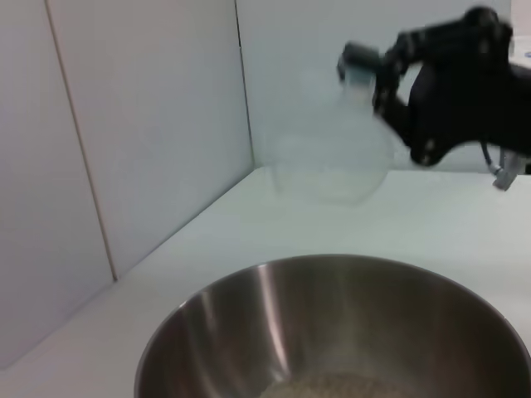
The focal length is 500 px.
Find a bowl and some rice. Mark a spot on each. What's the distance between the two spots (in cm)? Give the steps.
Bowl: pixel (392, 322), depth ≈ 37.3 cm
Rice: pixel (342, 385), depth ≈ 37.8 cm
Offset in the image plane ≈ 5.9 cm
Depth offset = 37.8 - 37.3 = 0.5 cm
Distance = √(offset in the image plane² + depth offset²) = √(5.9² + 0.5²) = 5.9 cm
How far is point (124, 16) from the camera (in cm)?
56.2
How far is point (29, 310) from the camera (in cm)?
46.7
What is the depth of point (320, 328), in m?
0.393
